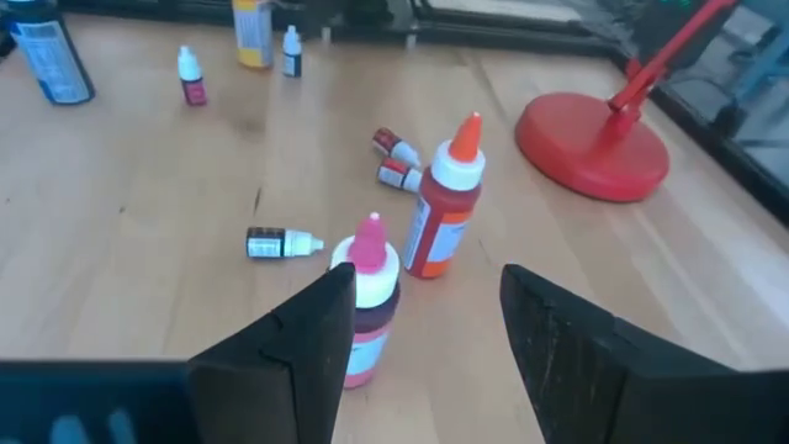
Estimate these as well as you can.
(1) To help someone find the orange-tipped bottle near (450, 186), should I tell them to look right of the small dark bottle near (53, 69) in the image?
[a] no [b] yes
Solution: [b] yes
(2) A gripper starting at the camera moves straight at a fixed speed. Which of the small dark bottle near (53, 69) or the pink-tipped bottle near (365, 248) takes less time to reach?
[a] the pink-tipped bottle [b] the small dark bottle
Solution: [a] the pink-tipped bottle
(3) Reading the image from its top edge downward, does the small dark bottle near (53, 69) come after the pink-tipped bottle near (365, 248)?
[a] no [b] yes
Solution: [a] no
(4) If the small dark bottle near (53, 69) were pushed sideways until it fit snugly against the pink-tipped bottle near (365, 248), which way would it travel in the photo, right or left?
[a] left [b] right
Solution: [b] right
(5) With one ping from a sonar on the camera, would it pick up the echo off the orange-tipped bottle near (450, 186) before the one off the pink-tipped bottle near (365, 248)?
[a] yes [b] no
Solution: [b] no
